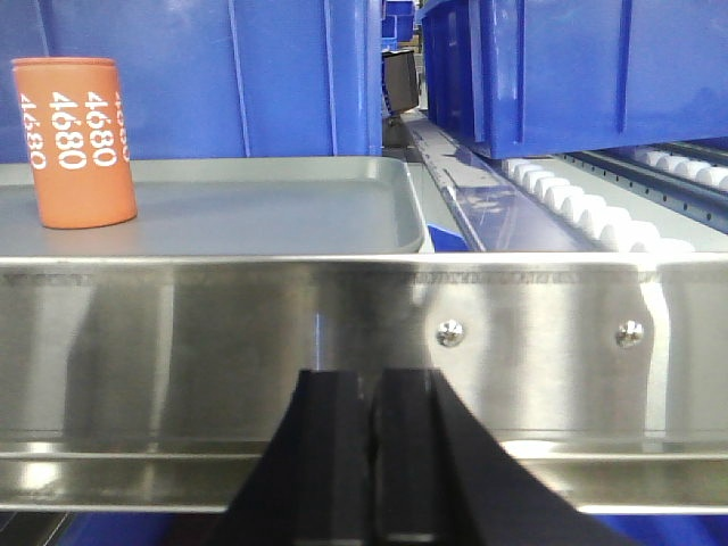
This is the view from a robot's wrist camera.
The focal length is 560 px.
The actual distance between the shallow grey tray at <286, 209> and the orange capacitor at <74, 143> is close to 11.3 centimetres.
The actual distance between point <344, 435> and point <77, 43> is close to 40.8 centimetres.
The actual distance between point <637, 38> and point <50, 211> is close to 51.8 centimetres.
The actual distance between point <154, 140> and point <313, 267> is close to 30.2 centimetres.
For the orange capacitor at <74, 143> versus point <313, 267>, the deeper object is the orange capacitor at <74, 143>.
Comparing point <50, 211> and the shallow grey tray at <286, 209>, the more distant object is the shallow grey tray at <286, 209>.
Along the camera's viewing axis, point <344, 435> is 8.8 centimetres out.
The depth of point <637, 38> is 53.4 centimetres.
